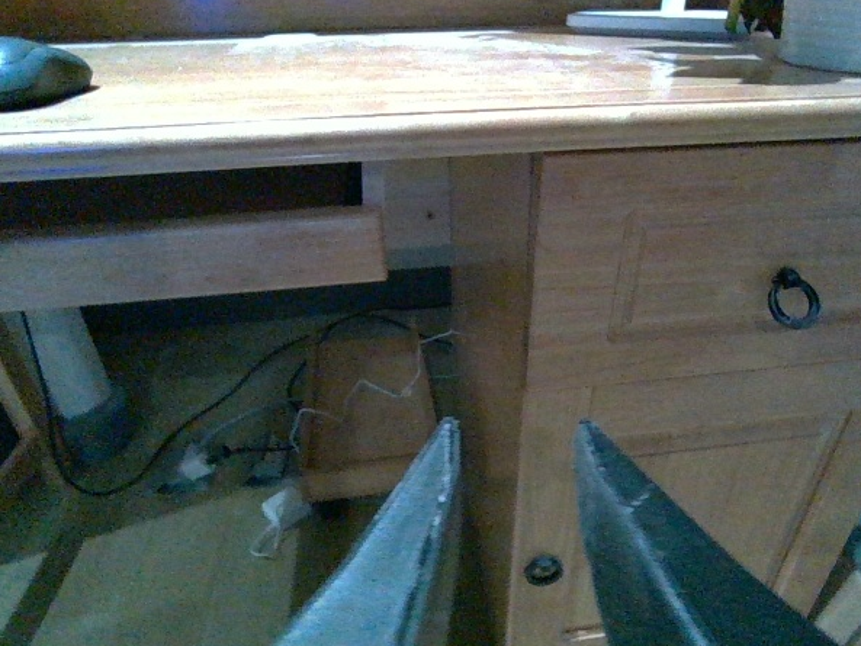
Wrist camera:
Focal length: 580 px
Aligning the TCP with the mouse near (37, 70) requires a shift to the left.
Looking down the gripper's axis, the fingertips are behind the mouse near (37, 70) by 31.1 centimetres.
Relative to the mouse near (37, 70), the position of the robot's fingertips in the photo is lower.
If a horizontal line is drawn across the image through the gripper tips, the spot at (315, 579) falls below it.
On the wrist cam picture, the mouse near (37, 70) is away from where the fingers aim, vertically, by 2.1 centimetres up.
